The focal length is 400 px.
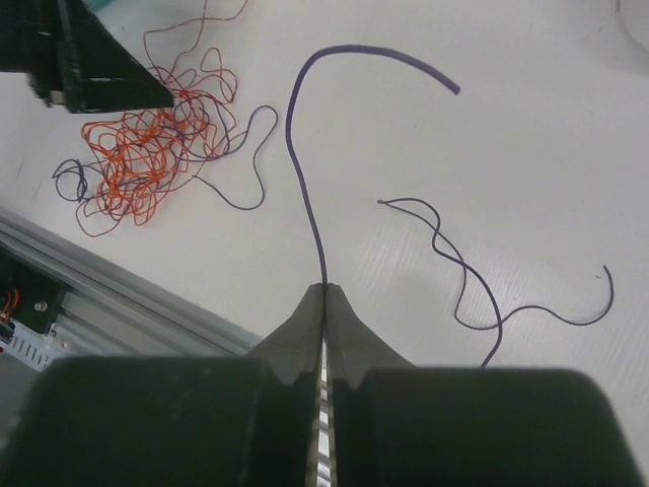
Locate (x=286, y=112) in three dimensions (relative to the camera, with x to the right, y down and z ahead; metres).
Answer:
(-0.044, -0.144, 0.436)

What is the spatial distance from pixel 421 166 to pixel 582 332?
21.8 cm

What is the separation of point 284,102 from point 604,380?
0.421m

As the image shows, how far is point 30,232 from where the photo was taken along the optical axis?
0.505 meters

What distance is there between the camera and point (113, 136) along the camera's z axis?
1.585 feet

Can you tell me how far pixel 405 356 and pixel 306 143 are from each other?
0.806 ft

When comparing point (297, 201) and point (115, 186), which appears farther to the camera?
point (115, 186)

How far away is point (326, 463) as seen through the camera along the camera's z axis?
39.6 centimetres

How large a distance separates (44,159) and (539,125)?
23.08 inches

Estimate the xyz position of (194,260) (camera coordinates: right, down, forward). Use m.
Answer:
(-0.151, 0.020, 0.449)

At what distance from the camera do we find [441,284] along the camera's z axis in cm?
39.1

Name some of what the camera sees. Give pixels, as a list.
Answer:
- single navy cable (292,152)
- loose dark cable (464,265)

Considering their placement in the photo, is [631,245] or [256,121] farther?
[256,121]

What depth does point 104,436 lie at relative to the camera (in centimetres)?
3.0

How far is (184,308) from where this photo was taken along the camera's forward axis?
0.449m

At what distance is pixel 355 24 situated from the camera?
0.426m

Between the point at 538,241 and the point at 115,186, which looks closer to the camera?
the point at 538,241

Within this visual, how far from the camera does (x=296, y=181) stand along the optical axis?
428 millimetres
